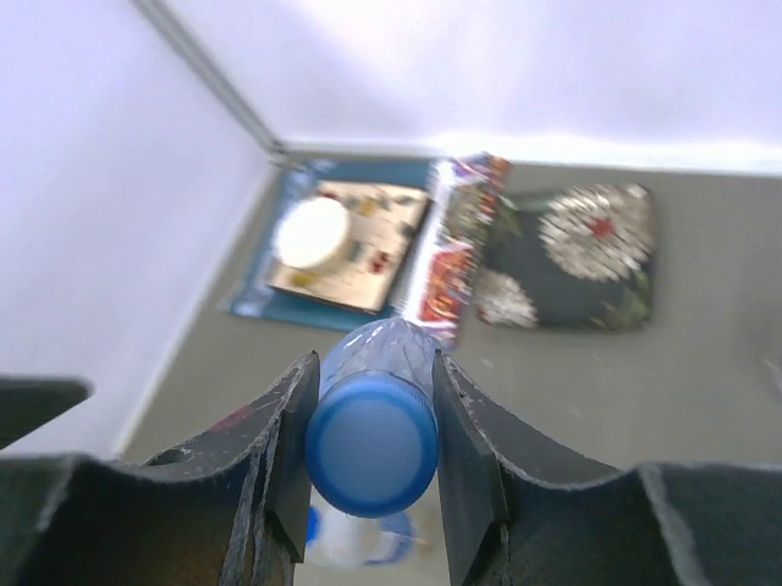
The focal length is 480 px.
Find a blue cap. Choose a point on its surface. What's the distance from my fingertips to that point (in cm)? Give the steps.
Where the fingertips would meet: pixel (378, 362), depth ≈ 14.9 cm
Blue cap: pixel (370, 444), depth ≈ 11.1 cm
Forward = object depth - fingertip depth = 11.1 - 14.9 = -3.8 cm
Right of the fingertips ≈ -0.1 cm
Down from the fingertips ≈ 1.4 cm
Straight-line distance = √(forward² + right² + down²) = √((-3.8)² + (-0.1)² + 1.4²) = 4.1 cm
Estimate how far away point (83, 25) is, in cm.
66.2
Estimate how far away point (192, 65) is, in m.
0.801
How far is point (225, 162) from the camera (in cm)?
89.9
